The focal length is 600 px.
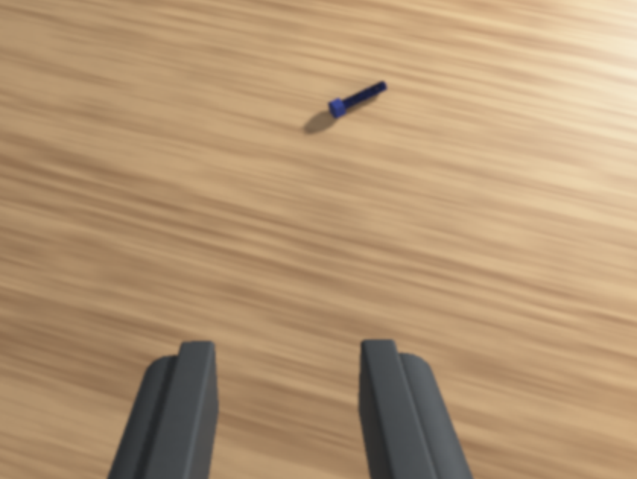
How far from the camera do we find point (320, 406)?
26.7 cm

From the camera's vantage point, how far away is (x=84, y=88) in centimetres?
32.2

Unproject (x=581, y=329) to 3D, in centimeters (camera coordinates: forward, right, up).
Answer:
(28.3, 11.9, -4.0)

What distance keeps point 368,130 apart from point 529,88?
9.1cm

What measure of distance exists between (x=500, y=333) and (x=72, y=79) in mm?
259

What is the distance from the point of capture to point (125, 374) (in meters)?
0.269

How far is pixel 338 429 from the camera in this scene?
0.264m

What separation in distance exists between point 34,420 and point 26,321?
0.045 metres

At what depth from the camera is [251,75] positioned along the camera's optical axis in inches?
12.91

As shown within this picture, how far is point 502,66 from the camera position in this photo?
1.097 ft

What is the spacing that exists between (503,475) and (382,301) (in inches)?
3.43

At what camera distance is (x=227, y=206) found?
11.79 inches

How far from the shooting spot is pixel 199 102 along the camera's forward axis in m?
0.321

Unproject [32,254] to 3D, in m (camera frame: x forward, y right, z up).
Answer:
(0.287, -0.140, -0.007)
